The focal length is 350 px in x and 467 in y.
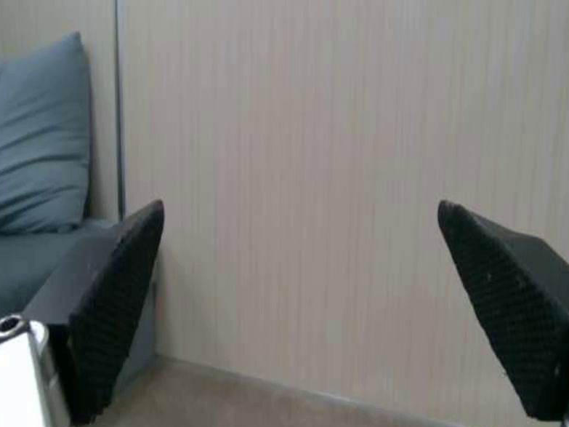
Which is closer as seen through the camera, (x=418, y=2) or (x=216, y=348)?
(x=418, y=2)

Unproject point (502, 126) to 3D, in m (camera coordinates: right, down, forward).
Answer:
(0.402, -0.121, 0.666)

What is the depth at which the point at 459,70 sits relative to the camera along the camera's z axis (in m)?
0.68

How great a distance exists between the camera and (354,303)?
0.81 metres

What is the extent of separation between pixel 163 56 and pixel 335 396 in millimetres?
750

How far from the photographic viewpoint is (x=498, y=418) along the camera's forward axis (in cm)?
74.5

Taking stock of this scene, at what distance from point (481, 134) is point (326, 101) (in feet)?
0.99

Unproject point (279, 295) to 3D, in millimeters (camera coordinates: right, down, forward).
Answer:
(-13, 150, 861)

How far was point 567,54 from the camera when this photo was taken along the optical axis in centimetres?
61.8

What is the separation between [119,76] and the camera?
0.91 metres

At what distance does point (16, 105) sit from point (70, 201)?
22.6 centimetres

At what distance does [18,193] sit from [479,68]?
0.98 m

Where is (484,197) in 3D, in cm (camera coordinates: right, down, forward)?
(38.4, -2.3, 69.4)

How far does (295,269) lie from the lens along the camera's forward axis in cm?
83.9

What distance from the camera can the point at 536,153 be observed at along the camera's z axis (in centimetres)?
65.6

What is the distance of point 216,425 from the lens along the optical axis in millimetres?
777

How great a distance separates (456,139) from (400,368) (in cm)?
38.6

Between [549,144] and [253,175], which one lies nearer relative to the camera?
[549,144]

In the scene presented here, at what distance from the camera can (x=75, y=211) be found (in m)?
0.85

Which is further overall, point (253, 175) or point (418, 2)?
point (253, 175)

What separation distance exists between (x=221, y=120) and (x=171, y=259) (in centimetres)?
31.7
